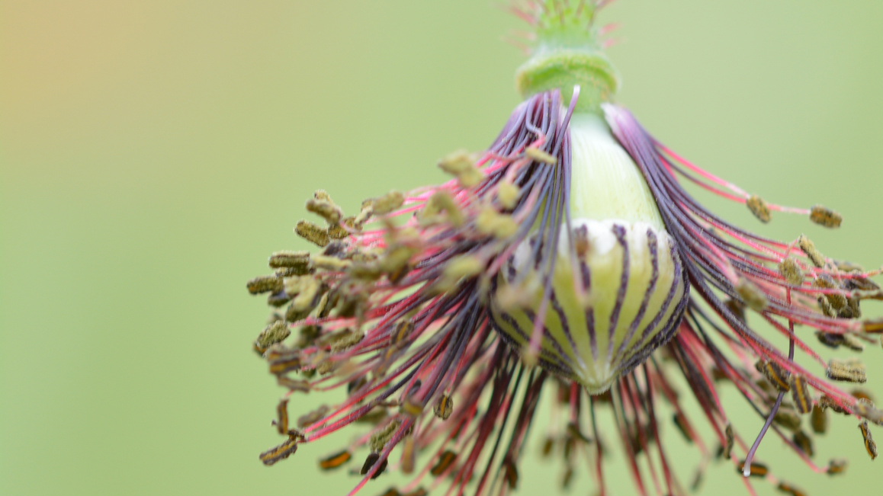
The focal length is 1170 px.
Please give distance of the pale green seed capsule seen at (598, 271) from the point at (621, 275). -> 1 mm
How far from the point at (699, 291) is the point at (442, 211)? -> 12 mm
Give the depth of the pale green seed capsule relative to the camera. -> 47 mm
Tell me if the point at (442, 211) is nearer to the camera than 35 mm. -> no
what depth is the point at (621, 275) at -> 47 mm
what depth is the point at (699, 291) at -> 51 mm
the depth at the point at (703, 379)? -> 55 mm
